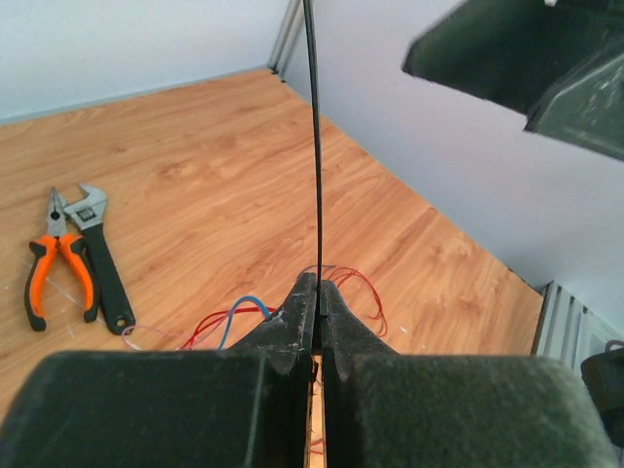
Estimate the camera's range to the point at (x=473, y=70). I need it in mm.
Around 170 mm.
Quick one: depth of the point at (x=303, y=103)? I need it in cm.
It's about 77 cm away.
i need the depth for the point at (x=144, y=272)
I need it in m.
About 0.41 m from the camera.
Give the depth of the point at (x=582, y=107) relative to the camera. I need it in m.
0.12 m, roughly.
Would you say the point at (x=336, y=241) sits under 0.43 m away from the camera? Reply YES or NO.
NO
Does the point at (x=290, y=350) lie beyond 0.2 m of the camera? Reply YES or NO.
NO
